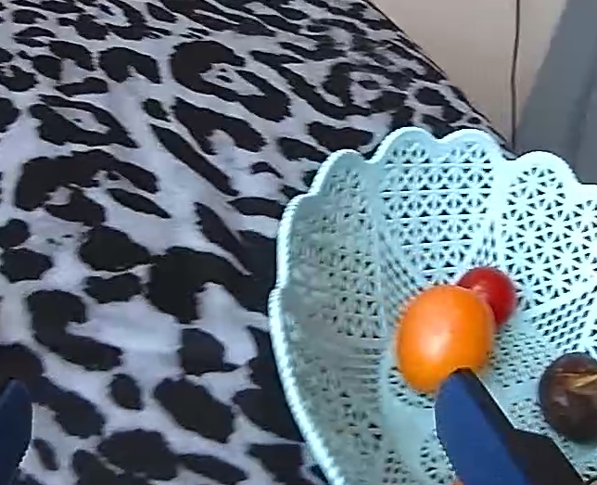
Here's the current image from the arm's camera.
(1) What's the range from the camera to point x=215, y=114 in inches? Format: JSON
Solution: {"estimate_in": 11.9}
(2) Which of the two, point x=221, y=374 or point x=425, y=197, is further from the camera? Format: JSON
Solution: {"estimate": "point x=425, y=197"}
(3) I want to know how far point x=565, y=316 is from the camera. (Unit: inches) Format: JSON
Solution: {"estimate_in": 10.2}
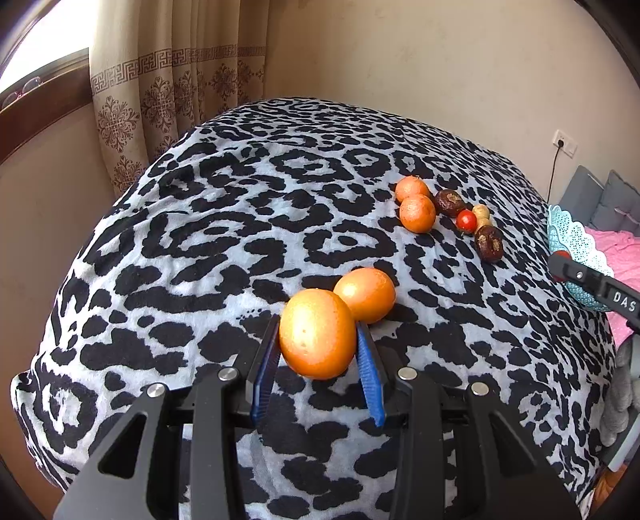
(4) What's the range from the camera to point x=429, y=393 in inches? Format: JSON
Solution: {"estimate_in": 2.4}
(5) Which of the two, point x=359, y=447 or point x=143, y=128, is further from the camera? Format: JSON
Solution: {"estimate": "point x=143, y=128"}
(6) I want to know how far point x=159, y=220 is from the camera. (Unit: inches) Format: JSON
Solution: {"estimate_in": 7.3}
